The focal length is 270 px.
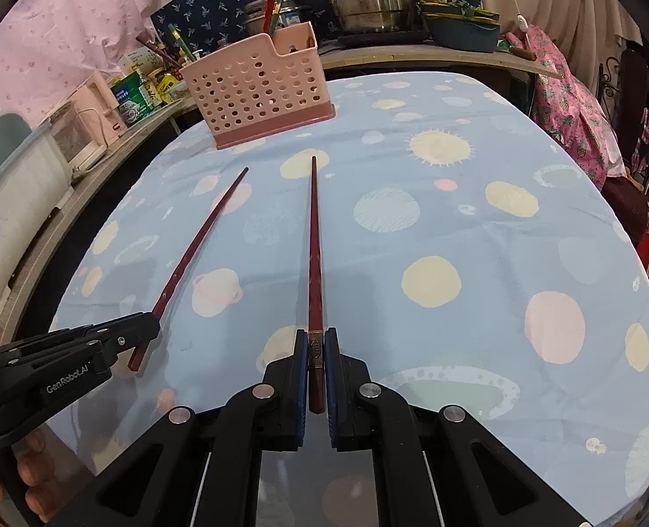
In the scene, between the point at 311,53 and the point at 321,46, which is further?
the point at 321,46

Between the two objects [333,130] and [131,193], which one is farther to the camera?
[131,193]

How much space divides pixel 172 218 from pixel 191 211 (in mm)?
28

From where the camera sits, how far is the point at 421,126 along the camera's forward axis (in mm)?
263

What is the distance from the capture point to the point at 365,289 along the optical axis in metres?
0.158

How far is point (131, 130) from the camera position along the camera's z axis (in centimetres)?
56.2

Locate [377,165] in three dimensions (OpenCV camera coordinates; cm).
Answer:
(4.8, -8.9, 23.2)

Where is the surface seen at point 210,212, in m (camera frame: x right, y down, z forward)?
(-0.115, -0.052, 0.253)

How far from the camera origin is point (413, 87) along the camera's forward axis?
0.366 meters

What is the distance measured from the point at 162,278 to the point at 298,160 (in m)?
0.180

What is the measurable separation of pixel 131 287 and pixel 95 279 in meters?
0.102

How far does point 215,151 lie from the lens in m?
0.363

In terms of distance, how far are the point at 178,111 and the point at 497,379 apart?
852 mm

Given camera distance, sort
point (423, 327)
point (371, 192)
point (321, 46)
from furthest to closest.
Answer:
point (321, 46) → point (371, 192) → point (423, 327)

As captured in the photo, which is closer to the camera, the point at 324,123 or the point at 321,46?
the point at 324,123

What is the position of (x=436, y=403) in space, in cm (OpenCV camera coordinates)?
(5.4, 6.6, 10.8)

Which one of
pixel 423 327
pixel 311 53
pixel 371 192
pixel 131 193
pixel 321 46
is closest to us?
pixel 423 327

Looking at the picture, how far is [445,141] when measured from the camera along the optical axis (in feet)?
0.772

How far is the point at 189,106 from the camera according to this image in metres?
0.592

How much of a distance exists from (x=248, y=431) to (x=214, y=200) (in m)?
0.254

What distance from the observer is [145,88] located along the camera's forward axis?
27.45 inches

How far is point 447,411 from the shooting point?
0.201ft

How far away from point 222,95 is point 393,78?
0.327 m
